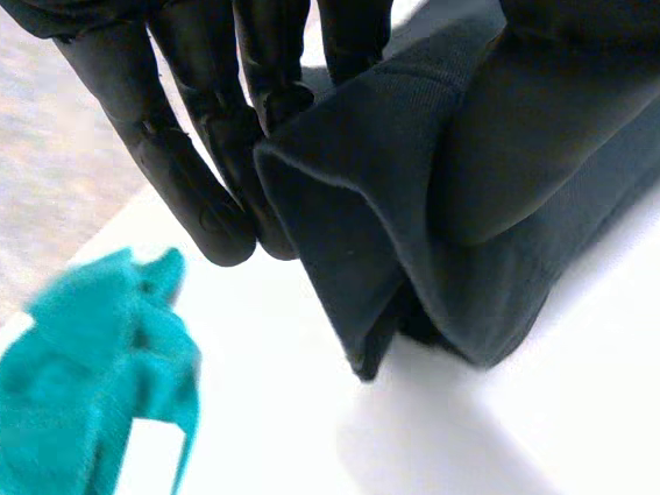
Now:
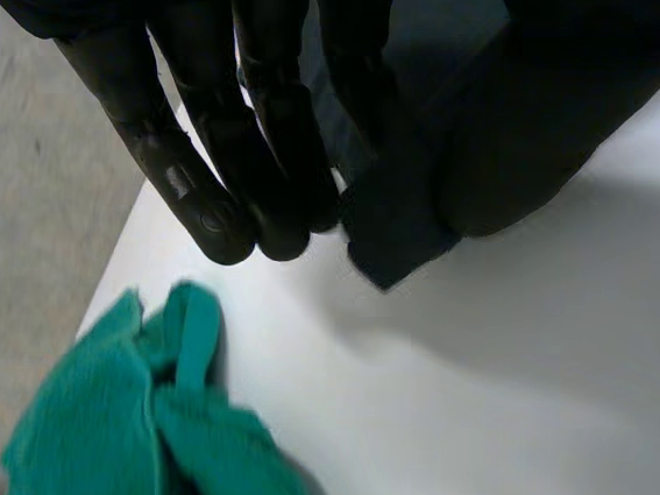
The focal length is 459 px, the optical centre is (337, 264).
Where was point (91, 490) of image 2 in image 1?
[81, 329]
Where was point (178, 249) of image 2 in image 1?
[171, 224]
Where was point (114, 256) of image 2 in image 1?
[121, 214]
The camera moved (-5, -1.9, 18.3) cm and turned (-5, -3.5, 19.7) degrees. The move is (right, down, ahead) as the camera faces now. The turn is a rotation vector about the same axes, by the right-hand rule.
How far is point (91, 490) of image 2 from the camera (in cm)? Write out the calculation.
Same point in image 1: (81, 329)
Lens distortion: small
Without the rotation = (81, 329) rotated by (5, 3.5, -19.7) degrees = (148, 362)
Shift in y = 362 − 490 = -128 px
Pixels from centre = 362 − 264 = 98 px
Depth = (focal length × move down − pixels from centre × move ahead) ÷ shift = (459 × (-1.9) − 98 × 18.3) ÷ (-128) = (-872.1 − 1793.4) ÷ (-128) = -2665.5 ÷ (-128) = 20.8 cm
